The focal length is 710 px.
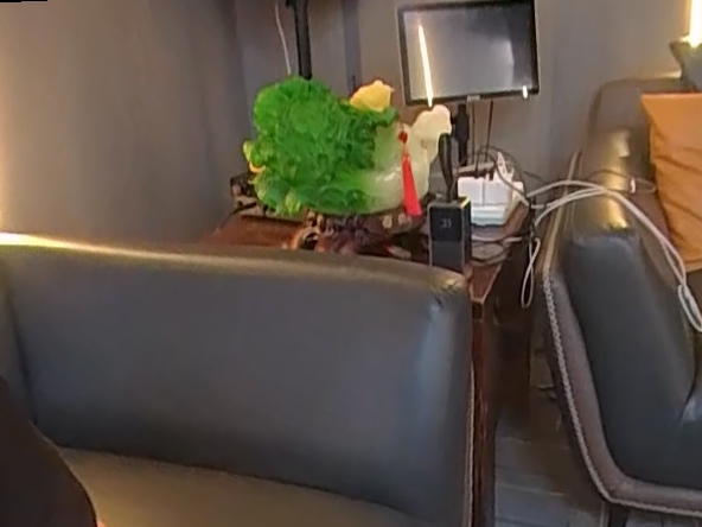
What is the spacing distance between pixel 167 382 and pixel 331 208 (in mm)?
355

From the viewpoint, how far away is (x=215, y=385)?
98.2cm

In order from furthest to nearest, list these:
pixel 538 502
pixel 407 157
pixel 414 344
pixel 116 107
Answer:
pixel 116 107 → pixel 538 502 → pixel 407 157 → pixel 414 344

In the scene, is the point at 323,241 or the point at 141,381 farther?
the point at 323,241

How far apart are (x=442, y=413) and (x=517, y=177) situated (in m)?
0.530

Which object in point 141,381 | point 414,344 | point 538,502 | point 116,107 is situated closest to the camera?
point 414,344

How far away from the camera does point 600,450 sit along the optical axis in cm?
109.5

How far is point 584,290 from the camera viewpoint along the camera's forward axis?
1.060 m

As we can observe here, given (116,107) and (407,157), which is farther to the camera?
(116,107)

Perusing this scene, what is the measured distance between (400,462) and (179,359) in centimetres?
33.9

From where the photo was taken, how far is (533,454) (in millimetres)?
1415

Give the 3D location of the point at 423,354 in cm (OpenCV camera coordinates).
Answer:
(8.6, 10.7, 83.4)

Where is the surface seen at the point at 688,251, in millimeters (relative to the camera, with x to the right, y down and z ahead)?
(619, -23, 1300)

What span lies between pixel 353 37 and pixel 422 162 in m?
0.559

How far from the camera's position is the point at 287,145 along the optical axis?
105.7 centimetres

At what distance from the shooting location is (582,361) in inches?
42.75

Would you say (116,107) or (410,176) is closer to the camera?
(410,176)

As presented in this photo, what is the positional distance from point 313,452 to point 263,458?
2.99 inches

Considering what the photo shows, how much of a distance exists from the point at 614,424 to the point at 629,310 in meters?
0.182

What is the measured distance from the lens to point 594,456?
1103 millimetres

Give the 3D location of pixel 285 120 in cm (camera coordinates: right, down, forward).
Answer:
(-9.5, -20.6, 102.1)

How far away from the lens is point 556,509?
4.331ft

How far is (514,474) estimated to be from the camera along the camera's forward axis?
1.412m
